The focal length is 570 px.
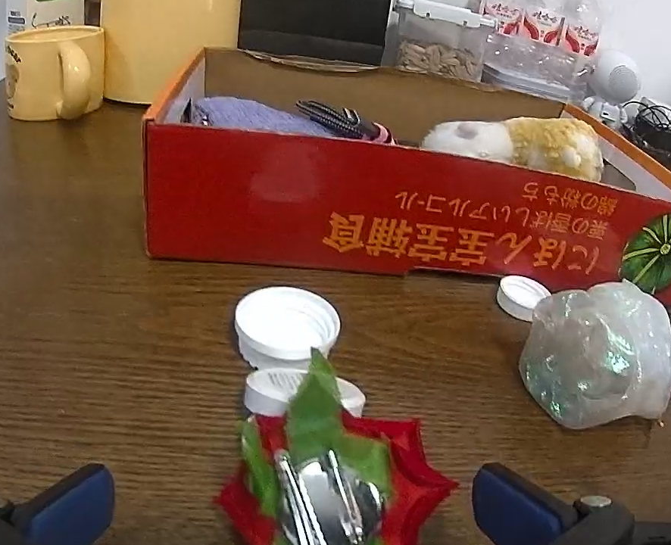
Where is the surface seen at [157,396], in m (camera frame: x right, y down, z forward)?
(-0.065, 0.045, 0.197)

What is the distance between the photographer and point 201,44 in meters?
0.499

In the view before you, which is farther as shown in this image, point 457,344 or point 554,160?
point 554,160

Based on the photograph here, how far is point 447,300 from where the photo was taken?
0.283m

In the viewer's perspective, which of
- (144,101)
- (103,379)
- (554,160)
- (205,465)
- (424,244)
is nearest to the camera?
(205,465)

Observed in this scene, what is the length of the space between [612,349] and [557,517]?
0.386ft

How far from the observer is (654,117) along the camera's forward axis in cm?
74.9

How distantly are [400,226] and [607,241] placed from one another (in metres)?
0.121

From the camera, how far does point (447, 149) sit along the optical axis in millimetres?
403

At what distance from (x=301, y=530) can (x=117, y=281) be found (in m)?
0.175

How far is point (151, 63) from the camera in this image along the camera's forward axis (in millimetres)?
486

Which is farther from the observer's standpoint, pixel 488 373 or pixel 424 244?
pixel 424 244

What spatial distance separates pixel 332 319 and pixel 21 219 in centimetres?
20.0

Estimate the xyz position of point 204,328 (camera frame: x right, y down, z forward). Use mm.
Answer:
(-56, 24, 235)

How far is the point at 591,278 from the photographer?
30.5 cm

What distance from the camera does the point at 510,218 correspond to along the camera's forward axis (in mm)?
277

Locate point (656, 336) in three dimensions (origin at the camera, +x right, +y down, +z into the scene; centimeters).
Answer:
(13.0, 2.3, 20.1)

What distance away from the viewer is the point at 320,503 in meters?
0.124

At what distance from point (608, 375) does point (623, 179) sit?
251mm

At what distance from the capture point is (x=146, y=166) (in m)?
0.246

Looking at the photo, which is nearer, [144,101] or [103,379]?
[103,379]

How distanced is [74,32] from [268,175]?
382 mm

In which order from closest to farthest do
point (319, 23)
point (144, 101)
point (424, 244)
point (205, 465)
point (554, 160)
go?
point (205, 465) → point (424, 244) → point (554, 160) → point (144, 101) → point (319, 23)
